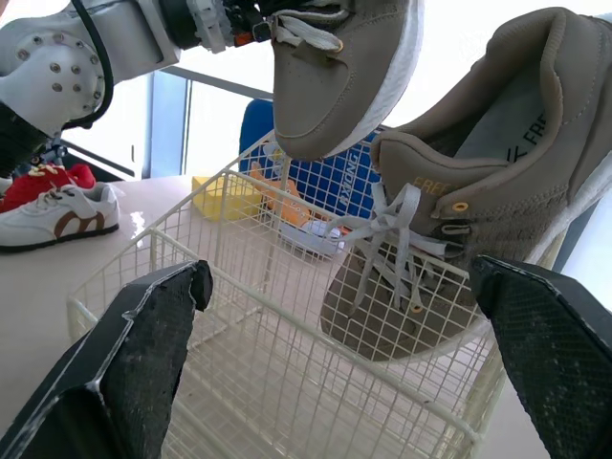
Prompt: What distance separates the surface at (218, 32) from the surface at (465, 113)?
Response: ~16 cm

Prompt: Less than 3 cm from the camera: is that where the surface at (163, 317) is?
Response: No.

Prompt: Camera distance of the surface at (575, 208)?
Response: About 17 cm.

Prompt: Estimate how far from the lens the surface at (247, 423) is.
Response: Maybe 31 cm.

